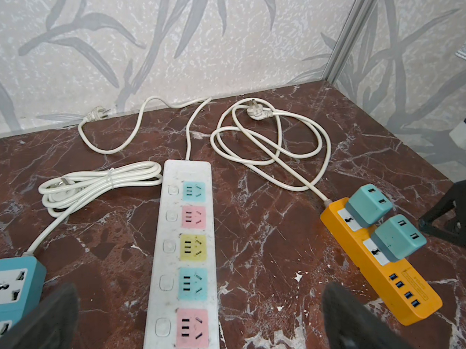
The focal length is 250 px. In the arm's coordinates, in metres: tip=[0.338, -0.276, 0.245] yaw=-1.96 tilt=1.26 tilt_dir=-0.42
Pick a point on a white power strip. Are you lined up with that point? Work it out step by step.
White power strip: pixel (182, 344)
Where the gripper would land, going straight down: below the picture
Offset right in the picture ~ 0.006 m
Offset up in the picture ~ 0.025 m
Picture right, in the arm's axes = (cos(yaw), sin(yaw)) = (cos(-1.96), sin(-1.96)) = (-0.379, -0.925)
Picture up, in the arm's axes = (-sin(yaw), cos(yaw)) = (0.925, -0.379)
Move = offset right * picture right + offset up * picture up = 0.006 * (-0.379, -0.925) + 0.025 * (0.925, -0.379) = (0.021, -0.015) m
Goal = tip + move = (0.338, -0.276) + (0.021, -0.015) = (0.359, -0.291) m
Distance to move = sqrt(0.021**2 + (-0.015)**2) = 0.026 m
Lined up (within 0.02 m)? 0.026 >= 0.02, so no
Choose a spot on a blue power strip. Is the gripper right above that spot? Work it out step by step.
Blue power strip: pixel (11, 291)
Where the gripper would land, going straight down: below the picture
Offset right in the picture ~ -0.185 m
Offset up in the picture ~ 0.069 m
Picture right, in the arm's axes = (cos(yaw), sin(yaw)) = (cos(-1.96), sin(-1.96)) = (-0.379, -0.925)
Picture up, in the arm's axes = (-sin(yaw), cos(yaw)) = (0.925, -0.379)
Move = offset right * picture right + offset up * picture up = -0.185 * (-0.379, -0.925) + 0.069 * (0.925, -0.379) = (0.134, 0.145) m
Goal = tip + move = (0.338, -0.276) + (0.134, 0.145) = (0.472, -0.131) m
Distance to move = sqrt(0.134**2 + 0.145**2) = 0.197 m
Lined up (within 0.02 m)? 0.197 >= 0.02, so no
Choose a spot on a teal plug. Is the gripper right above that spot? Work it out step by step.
Teal plug: pixel (397, 238)
Where the gripper would land, going straight down: below the picture
Offset right in the picture ~ 0.270 m
Offset up in the picture ~ 0.122 m
Picture right, in the arm's axes = (cos(yaw), sin(yaw)) = (cos(-1.96), sin(-1.96)) = (-0.379, -0.925)
Picture up, in the arm's axes = (-sin(yaw), cos(yaw)) = (0.925, -0.379)
Move = offset right * picture right + offset up * picture up = 0.270 * (-0.379, -0.925) + 0.122 * (0.925, -0.379) = (0.011, -0.296) m
Goal = tip + move = (0.338, -0.276) + (0.011, -0.296) = (0.349, -0.572) m
Distance to move = sqrt(0.011**2 + (-0.296)**2) = 0.296 m
Lined up (within 0.02 m)? 0.296 >= 0.02, so no
